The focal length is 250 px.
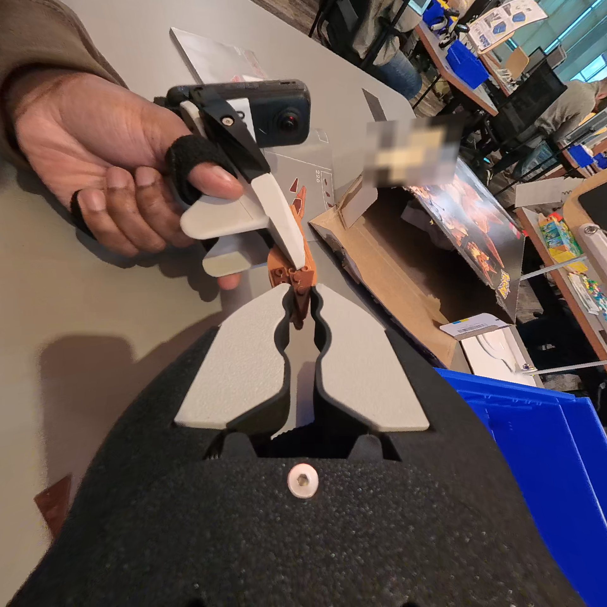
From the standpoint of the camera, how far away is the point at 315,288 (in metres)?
0.121

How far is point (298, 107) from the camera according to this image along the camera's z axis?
208 millimetres

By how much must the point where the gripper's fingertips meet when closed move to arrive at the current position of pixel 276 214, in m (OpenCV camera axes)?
(-0.015, -0.042, -0.001)

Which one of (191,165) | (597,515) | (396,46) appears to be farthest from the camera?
(396,46)

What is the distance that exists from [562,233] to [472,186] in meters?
1.312

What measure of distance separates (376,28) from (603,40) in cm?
577.0

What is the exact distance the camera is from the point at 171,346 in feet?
0.638

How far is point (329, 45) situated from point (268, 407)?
252.1 centimetres

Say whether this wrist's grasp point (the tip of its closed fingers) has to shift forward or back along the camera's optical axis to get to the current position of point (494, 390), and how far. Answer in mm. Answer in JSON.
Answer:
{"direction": "forward", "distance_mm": 74}

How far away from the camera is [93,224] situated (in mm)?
154

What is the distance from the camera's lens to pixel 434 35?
1.941 m

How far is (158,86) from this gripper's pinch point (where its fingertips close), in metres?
0.320

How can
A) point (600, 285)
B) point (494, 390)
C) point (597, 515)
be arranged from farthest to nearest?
1. point (600, 285)
2. point (597, 515)
3. point (494, 390)

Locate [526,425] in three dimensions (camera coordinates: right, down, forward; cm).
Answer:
(26.7, 14.6, 30.4)

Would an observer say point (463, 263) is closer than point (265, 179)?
No

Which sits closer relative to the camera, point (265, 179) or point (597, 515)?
point (265, 179)

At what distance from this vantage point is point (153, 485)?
0.052m

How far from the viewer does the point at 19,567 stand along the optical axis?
0.410 ft

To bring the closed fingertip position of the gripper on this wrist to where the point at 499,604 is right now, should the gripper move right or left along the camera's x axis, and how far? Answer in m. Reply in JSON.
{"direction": "right", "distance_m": 0.029}

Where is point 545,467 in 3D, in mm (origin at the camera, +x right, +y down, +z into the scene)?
(268, 182, 283)

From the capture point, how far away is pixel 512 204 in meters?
3.680

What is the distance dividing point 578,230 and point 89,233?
561 millimetres

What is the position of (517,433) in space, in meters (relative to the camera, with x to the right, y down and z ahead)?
(0.260, 0.158, 0.310)

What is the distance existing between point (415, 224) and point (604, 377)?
1.515 metres

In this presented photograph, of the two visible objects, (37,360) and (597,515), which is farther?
(597,515)

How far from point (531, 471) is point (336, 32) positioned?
2.498 metres

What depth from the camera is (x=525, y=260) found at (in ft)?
4.620
